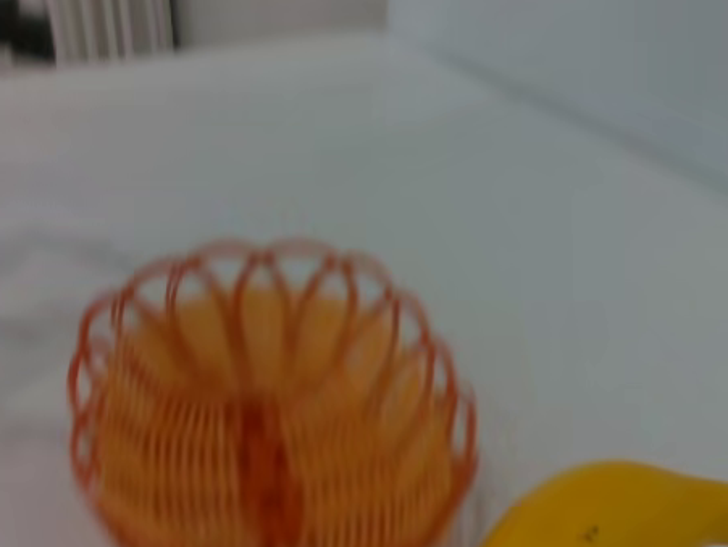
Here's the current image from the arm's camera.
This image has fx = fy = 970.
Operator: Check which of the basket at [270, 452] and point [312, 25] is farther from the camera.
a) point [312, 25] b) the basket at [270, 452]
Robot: a
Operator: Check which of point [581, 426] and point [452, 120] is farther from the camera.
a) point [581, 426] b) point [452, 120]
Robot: b
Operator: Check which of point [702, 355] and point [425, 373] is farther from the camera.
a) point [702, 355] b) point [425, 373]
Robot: a
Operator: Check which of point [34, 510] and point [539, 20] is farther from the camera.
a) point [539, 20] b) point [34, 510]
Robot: a
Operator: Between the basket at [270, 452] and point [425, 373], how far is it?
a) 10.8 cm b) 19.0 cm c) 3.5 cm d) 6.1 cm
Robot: d
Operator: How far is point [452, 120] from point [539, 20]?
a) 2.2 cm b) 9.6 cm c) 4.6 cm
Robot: b
